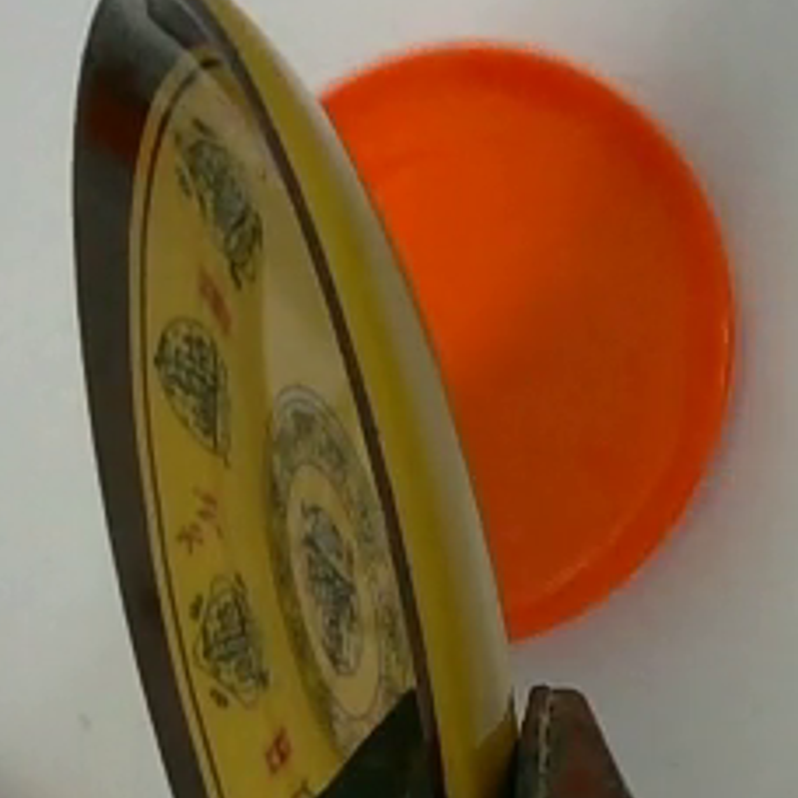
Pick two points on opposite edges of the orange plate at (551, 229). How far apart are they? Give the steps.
True span: about 12.9 cm
Edges: (478, 43), (654, 546)
Span in pixels = sqrt((654 - 478)^2 + (546 - 43)^2) = 533 px
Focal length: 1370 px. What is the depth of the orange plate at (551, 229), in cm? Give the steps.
Depth = focal length * true span / span in pixels = 1370 * 12.9 / 533 = 33.2 cm
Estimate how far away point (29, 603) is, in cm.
40.9
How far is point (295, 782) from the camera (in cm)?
20.7
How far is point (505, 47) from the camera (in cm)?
32.6
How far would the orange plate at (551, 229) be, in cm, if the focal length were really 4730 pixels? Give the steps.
Depth = focal length * true span / span in pixels = 4730 * 12.9 / 533 = 114.5 cm
